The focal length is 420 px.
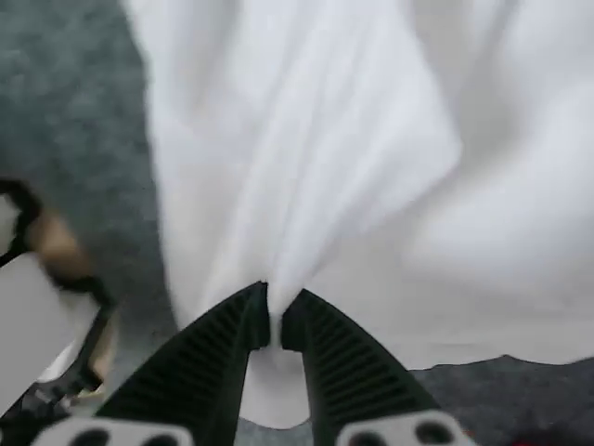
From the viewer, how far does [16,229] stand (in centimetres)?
19.3

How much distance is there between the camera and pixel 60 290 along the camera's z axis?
208 mm

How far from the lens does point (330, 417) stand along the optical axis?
82 mm

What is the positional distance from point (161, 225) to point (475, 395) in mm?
156

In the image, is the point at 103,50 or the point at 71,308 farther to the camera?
the point at 71,308

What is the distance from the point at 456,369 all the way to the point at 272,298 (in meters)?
0.100

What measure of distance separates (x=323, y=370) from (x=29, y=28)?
0.153m

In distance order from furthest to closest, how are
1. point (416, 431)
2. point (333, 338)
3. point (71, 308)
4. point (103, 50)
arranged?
point (71, 308)
point (103, 50)
point (333, 338)
point (416, 431)

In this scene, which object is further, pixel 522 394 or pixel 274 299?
pixel 522 394

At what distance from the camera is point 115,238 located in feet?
0.619

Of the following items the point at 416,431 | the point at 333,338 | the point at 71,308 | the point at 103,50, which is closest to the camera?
the point at 416,431

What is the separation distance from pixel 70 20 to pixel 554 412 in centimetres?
25.2

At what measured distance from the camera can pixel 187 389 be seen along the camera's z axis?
8.7 cm

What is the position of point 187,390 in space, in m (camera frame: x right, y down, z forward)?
(-0.021, 0.035, 0.087)

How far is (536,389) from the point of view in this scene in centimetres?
18.3

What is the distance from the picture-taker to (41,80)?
0.515 feet

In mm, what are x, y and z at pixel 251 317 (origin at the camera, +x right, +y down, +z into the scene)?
(-11, 27, 116)

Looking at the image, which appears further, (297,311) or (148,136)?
(148,136)

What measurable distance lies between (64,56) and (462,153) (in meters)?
0.141

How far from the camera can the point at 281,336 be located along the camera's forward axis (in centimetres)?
13.1

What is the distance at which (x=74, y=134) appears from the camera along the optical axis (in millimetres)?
165

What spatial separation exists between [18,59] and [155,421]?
14.5cm

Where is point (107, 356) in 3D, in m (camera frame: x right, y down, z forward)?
(-0.097, 0.072, 0.222)
